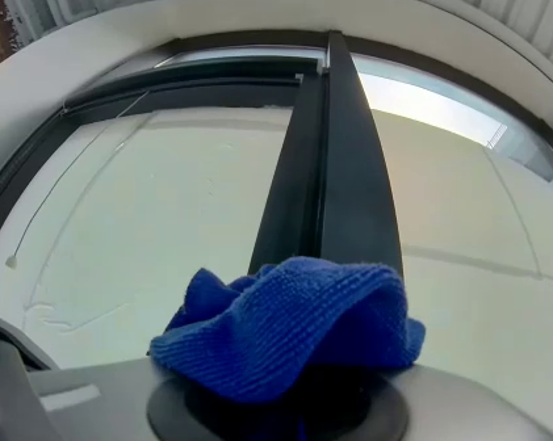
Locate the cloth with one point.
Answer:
(296, 316)

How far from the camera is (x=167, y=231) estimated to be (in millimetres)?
257

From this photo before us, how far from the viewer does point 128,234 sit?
25.7 centimetres

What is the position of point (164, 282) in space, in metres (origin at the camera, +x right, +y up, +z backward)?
(-0.136, -0.073, -0.216)

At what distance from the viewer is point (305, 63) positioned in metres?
0.355

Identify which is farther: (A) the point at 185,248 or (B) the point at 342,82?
(B) the point at 342,82

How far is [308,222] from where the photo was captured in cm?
14.6

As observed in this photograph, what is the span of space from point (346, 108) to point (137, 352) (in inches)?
14.85

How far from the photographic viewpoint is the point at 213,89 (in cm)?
41.1

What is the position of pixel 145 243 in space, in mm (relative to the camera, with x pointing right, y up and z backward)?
(-183, -29, -248)

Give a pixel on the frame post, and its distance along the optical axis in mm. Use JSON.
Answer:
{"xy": [335, 171], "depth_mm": 161}

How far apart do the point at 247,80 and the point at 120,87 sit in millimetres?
368

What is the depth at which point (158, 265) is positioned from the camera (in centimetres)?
22.9

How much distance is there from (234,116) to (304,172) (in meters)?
0.341

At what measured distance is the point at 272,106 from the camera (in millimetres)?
436

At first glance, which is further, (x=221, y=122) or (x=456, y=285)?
(x=221, y=122)

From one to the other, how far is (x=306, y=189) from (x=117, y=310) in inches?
10.35

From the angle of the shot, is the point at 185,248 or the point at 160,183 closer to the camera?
the point at 185,248

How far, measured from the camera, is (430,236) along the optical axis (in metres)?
0.245
